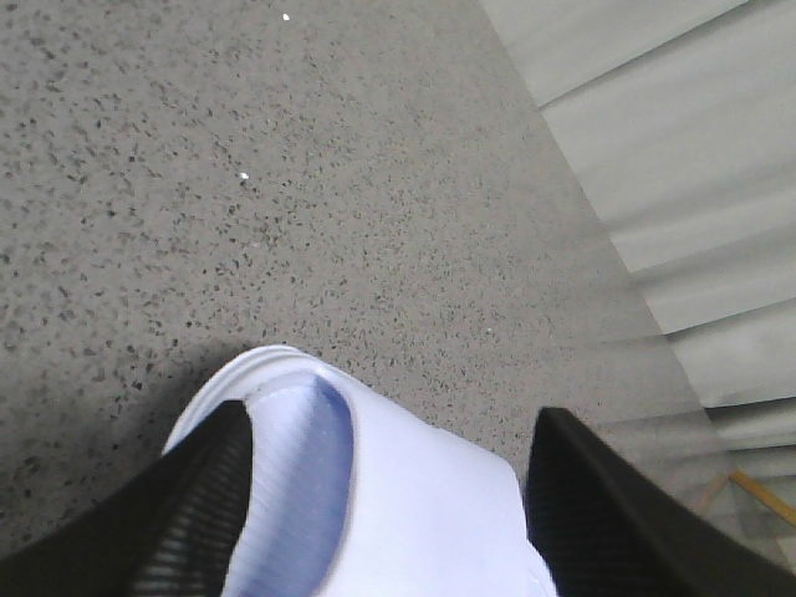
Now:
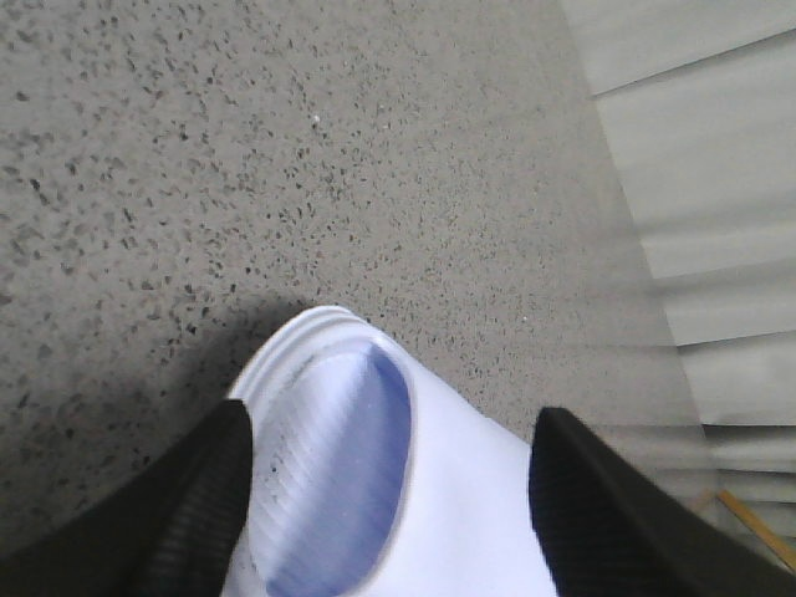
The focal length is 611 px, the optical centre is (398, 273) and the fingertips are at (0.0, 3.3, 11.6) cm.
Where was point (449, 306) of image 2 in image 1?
[405, 329]
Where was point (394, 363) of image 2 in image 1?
[337, 390]
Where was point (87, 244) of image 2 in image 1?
[27, 323]
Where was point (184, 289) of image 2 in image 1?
[126, 350]
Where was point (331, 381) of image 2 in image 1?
[278, 414]
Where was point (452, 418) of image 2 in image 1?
[399, 433]
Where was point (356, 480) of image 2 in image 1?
[317, 504]
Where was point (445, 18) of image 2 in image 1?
[369, 61]
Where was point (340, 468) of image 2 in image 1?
[298, 494]
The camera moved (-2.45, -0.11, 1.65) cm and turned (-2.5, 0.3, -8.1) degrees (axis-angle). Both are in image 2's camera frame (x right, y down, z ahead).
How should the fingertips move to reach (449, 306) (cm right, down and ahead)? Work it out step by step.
Same point in image 1: (405, 329)
Lens distortion: small
Corrected for the turn = (405, 329) rotated by (2.5, -0.3, 8.1) degrees = (396, 302)
Shift in x = 396 - 449 = -53 px
Pixels from centre = 396 - 398 = -2 px
Depth = (focal length × move right - pixels from centre × move ahead) / shift = (611 × (-2.45) - (-2) × 1.65) / (-53) = (-1496.95 - (-3.3)) / (-53) = -1493.65 / (-53) = 28.2 cm
Right of the camera = (x - centre x) × depth / focal length = (449 - 398) × 28.2 / 611 = 2.4 cm
Down from the camera = (y - centre y) × depth / focal length = (306 - 273) × 28.2 / 611 = 1.5 cm
Offset = (right, down, depth) - fingertips = (2.4, 1.5, 28.2) - (0.0, 3.3, 11.6) = (2.4, -1.8, 16.6) cm
Between the fingers? no
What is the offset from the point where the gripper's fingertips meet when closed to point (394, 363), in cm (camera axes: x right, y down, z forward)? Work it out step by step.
Same point in image 1: (337, 390)
Lens distortion: small
Corrected for the turn = (337, 390) rotated by (2.5, -0.3, 8.1) degrees = (320, 353)
Shift in x = 320 - 394 = -74 px
Pixels from centre = 320 - 398 = -78 px
Depth = (focal length × move right - pixels from centre × move ahead) / shift = (611 × (-2.45) - (-78) × 1.65) / (-74) = (-1496.95 - (-128.7)) / (-74) = -1368.25 / (-74) = 18.5 cm
Right of the camera = (x - centre x) × depth / focal length = (394 - 398) × 18.5 / 611 = -0.1 cm
Down from the camera = (y - centre y) × depth / focal length = (363 - 273) × 18.5 / 611 = 2.7 cm
Offset = (right, down, depth) - fingertips = (-0.1, 2.7, 18.5) - (0.0, 3.3, 11.6) = (-0.1, -0.6, 6.9) cm
Between the fingers? no
